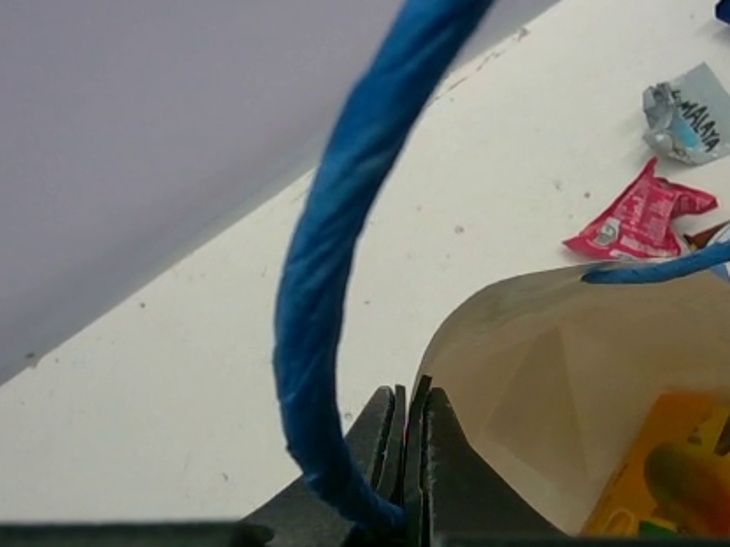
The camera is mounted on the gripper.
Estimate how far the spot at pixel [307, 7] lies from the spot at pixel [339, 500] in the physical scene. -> 600 mm
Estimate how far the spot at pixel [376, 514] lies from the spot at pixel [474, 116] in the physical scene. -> 601 mm
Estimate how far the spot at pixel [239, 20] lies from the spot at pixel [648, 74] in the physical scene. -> 355 mm
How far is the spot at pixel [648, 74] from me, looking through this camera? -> 596 mm
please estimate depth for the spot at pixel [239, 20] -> 594 mm
